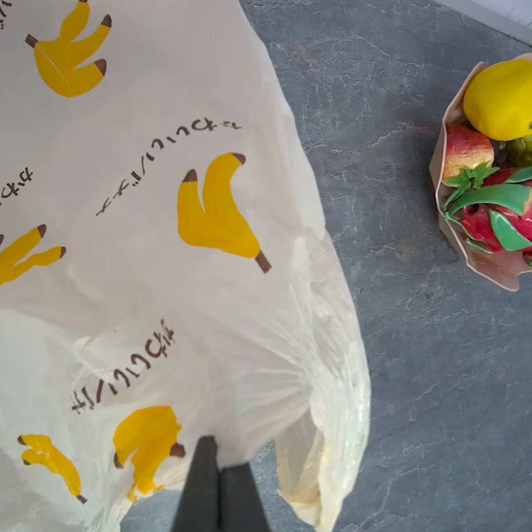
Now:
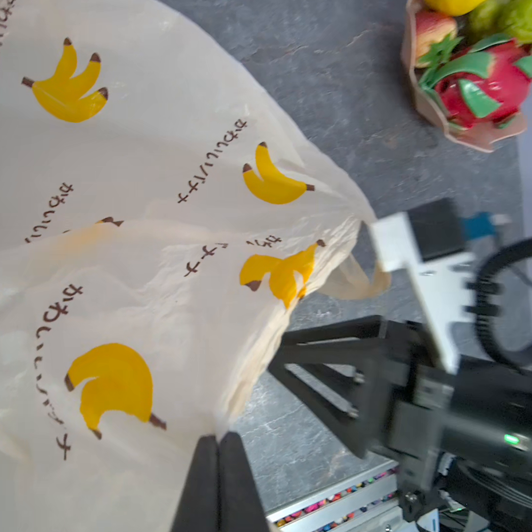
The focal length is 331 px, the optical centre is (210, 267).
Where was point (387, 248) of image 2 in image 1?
moved
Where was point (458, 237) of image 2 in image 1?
moved
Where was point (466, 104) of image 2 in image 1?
[494, 233]
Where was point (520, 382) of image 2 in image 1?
out of view
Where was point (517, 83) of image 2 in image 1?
out of view
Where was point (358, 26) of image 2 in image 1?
[386, 125]
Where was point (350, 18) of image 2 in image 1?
[378, 116]
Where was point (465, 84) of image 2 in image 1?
[495, 214]
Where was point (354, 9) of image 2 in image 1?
[384, 106]
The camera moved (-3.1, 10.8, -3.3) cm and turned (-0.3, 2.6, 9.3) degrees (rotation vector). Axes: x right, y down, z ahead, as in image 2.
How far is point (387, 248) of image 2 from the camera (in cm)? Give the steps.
Same point in image 1: it moved, so can't triangulate
Depth ≈ 19.9 cm
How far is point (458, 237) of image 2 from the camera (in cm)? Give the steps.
Same point in image 1: it moved, so can't triangulate
Depth ≈ 18.7 cm
